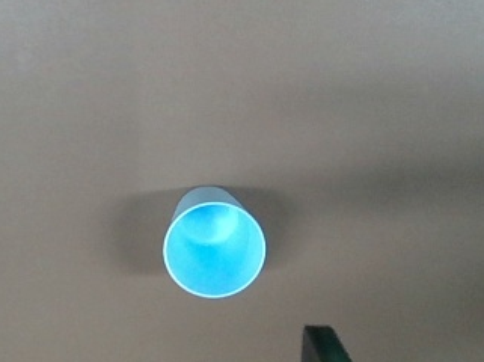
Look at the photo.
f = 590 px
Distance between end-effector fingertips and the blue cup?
361 mm.
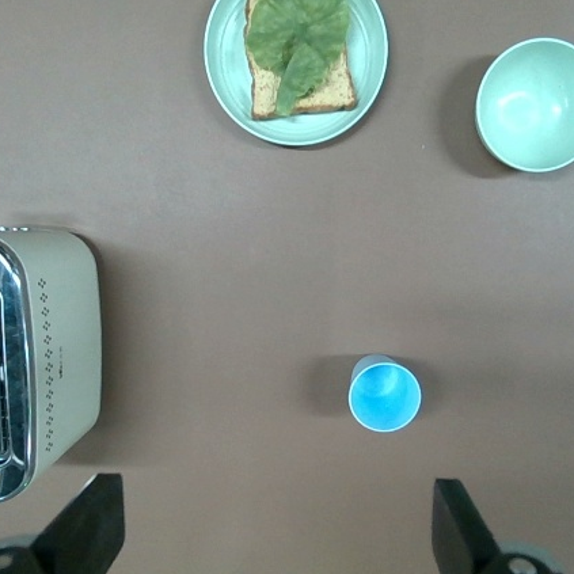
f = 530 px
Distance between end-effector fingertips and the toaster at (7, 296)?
385 mm.
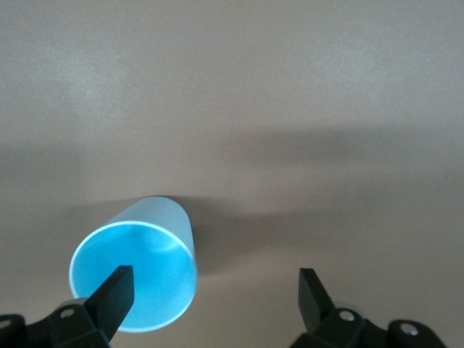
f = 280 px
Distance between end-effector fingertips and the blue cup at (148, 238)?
110 mm.
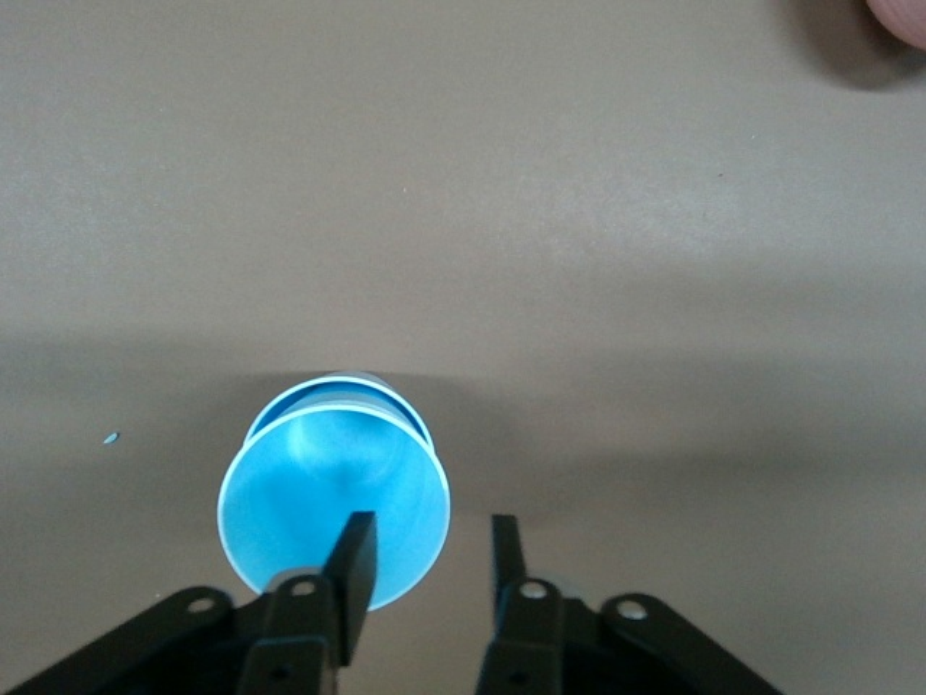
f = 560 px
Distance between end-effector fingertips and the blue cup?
136 mm.
